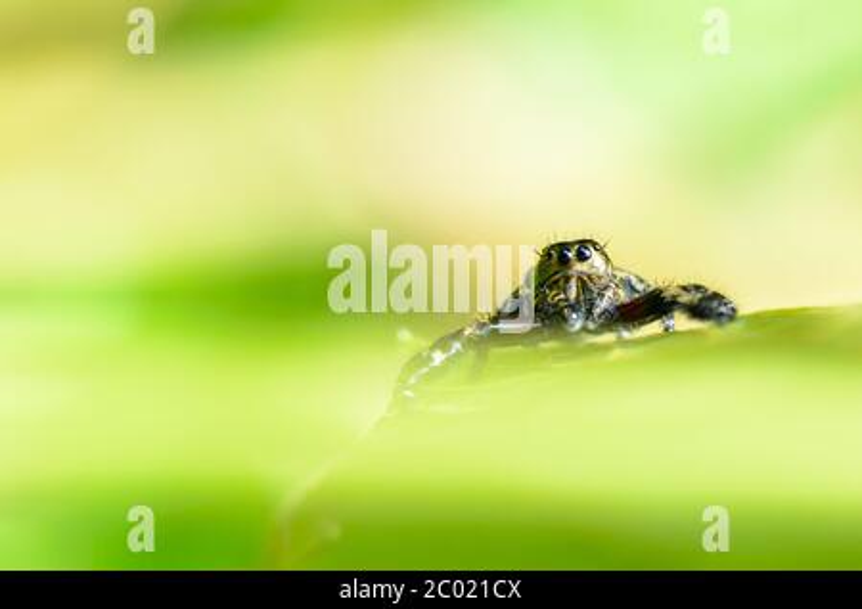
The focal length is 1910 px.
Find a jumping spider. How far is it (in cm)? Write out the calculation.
Position in the image: (569, 309)
Opposite edges: (405, 366), (719, 293)
Apparent size = √((719 − 405)² + (366 − 293)²) = 322 px
Real size ≈ 1.7 cm
Depth = focal length × real size ÷ apparent size = 1910 × 1.7 ÷ 322 = 10.1 cm
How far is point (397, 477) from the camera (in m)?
0.09
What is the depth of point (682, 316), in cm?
9.4
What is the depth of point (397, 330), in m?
0.10
